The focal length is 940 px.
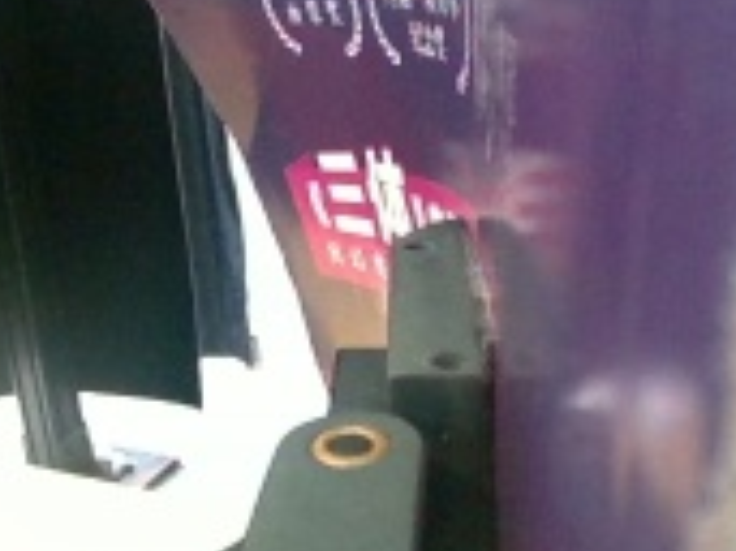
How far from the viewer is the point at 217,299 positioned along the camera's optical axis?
213.6cm

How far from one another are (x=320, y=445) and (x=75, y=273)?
5.476 ft

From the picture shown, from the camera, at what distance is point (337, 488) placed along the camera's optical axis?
0.075m

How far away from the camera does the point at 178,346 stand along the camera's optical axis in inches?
65.99

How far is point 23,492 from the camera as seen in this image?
649mm

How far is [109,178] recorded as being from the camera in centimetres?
158.6

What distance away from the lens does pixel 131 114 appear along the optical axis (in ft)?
5.027

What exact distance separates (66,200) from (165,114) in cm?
24.9

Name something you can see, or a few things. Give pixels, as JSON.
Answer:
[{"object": "close book", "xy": [725, 260]}]

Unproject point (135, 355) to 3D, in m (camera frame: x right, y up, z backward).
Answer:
(-0.410, -0.140, -1.706)

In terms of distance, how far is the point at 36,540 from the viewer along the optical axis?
1.949 ft

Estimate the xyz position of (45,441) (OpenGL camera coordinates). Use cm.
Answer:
(-57.6, -29.7, -173.4)

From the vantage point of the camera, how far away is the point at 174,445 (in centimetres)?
194.7
